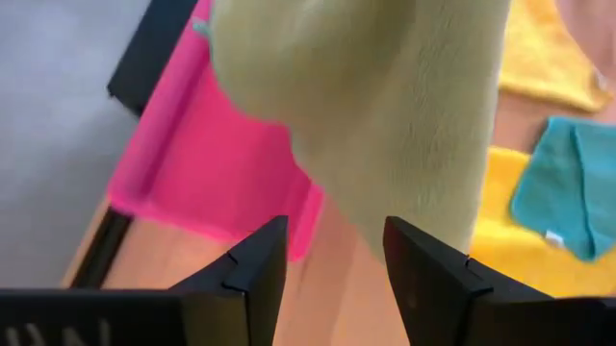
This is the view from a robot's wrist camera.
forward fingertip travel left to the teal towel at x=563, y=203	25.2 cm.
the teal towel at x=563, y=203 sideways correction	30.2 cm to the right.
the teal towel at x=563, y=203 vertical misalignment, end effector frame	10.7 cm down.
